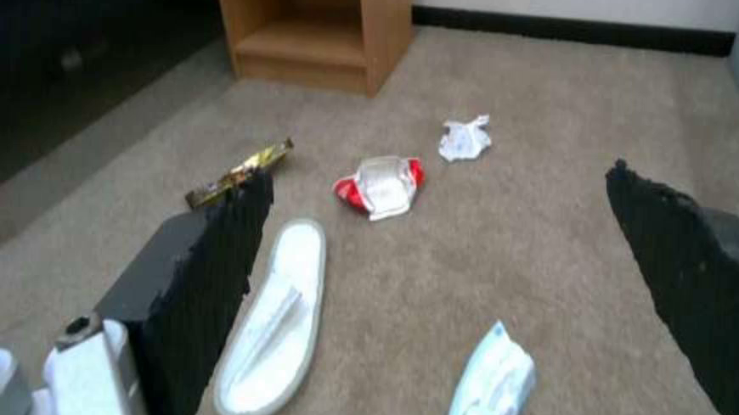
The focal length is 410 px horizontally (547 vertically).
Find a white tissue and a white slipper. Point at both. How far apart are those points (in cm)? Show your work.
White tissue: pixel (465, 141), depth ≈ 82.1 cm
White slipper: pixel (267, 359), depth ≈ 49.0 cm
Offset in the image plane ≈ 35.9 cm
Depth offset = 82.1 − 49.0 = 33.1 cm
Total distance = √(offset in the image plane² + depth offset²) = √(35.9² + 33.1²) = 48.8 cm
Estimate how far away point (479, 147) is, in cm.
80.7
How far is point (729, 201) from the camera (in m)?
0.68
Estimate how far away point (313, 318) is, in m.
0.54
